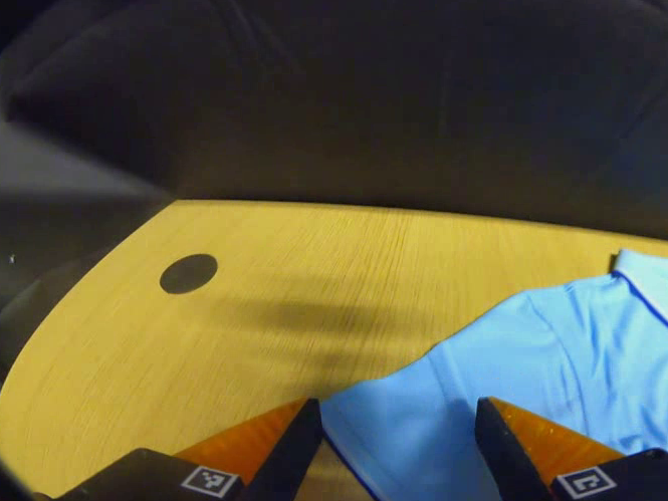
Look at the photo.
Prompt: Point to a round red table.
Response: I can't find the round red table in this picture.

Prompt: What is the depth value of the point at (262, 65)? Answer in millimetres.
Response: Roughly 186 mm from the viewpoint.

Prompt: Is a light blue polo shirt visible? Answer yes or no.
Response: yes

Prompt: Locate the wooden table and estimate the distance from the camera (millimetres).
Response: (182, 369), 153 mm

